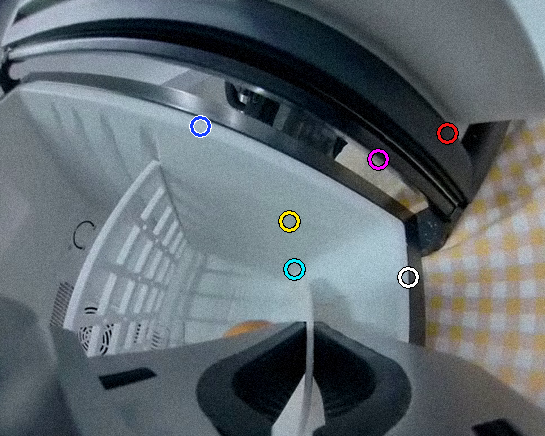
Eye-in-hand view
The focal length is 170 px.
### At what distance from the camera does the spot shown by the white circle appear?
Close to 3.5in.

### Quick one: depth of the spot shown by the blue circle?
Roughly 3.4in.

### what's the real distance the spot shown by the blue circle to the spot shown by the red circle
My estimate is 5.0in.

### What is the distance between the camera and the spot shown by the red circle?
The depth is 2.2in.

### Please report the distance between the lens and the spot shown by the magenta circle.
2.9in.

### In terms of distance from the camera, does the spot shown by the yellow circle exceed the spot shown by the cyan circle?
no

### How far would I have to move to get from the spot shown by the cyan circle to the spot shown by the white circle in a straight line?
~5.6in

